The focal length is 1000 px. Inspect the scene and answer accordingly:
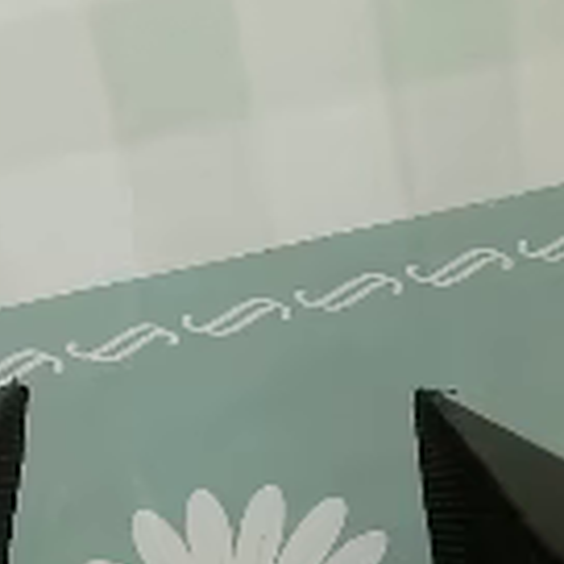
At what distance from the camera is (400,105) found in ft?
0.960

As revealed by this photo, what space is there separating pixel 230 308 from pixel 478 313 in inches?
3.07

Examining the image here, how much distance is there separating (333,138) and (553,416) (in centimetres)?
11.7

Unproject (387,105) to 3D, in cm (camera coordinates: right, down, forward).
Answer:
(3.1, -5.1, 29.2)

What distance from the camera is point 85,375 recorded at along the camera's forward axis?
29.8cm

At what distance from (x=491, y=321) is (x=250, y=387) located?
7.8cm

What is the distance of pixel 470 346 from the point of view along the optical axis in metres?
0.316

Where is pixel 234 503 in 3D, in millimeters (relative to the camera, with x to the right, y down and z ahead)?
(-15, 70, 317)

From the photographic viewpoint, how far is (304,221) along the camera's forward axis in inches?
11.69

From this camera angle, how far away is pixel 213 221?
0.960 ft

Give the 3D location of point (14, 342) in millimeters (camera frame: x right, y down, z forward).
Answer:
(-79, 18, 292)

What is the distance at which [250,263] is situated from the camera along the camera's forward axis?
0.298m

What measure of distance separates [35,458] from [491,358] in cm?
14.5

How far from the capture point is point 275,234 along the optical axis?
29.7 cm

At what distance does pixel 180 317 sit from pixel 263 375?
0.032 m

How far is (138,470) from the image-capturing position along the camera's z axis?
0.308 m

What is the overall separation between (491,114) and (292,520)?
0.464 feet

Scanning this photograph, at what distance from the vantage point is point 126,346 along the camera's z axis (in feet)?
0.977
